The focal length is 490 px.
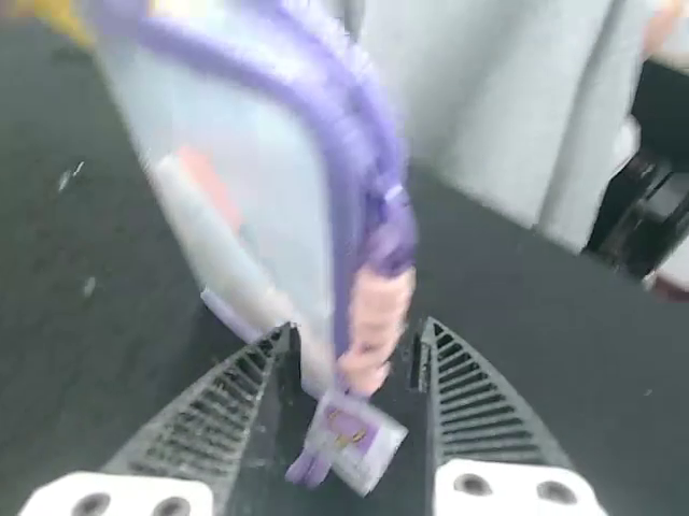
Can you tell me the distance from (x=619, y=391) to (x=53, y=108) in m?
0.50

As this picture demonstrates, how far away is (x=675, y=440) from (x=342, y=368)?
0.24 m

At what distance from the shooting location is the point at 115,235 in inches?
13.31

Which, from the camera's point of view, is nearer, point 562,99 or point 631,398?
point 631,398

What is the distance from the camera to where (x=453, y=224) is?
406 millimetres

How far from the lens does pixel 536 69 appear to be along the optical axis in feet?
1.46

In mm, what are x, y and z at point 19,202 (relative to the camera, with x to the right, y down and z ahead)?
(-226, -36, 348)

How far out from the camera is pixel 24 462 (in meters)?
0.22

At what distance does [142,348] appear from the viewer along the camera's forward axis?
277 mm

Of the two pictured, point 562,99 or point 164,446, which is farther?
point 562,99

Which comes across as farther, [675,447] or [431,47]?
[431,47]

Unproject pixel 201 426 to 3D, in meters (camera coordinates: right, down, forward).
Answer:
(-0.025, 0.032, 0.091)

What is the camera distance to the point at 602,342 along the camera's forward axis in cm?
33.5

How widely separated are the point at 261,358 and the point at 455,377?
0.143 ft

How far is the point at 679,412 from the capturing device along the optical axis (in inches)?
11.86

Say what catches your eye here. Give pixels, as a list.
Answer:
- small purple tag (347,435)

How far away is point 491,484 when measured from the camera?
0.248 feet

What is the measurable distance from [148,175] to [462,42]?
0.31 meters
